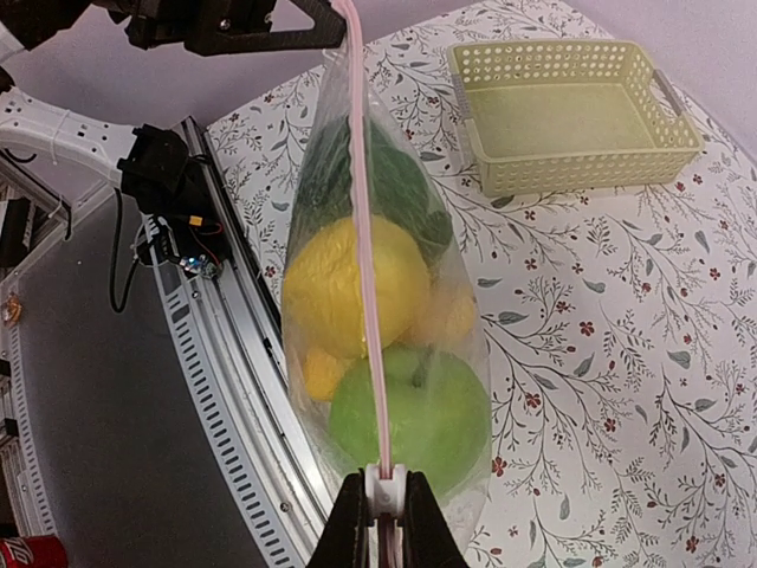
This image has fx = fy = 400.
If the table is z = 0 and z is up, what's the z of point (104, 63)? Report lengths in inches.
7 inches

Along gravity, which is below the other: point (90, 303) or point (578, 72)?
point (90, 303)

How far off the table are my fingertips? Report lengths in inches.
12 inches

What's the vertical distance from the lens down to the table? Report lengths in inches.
16 inches

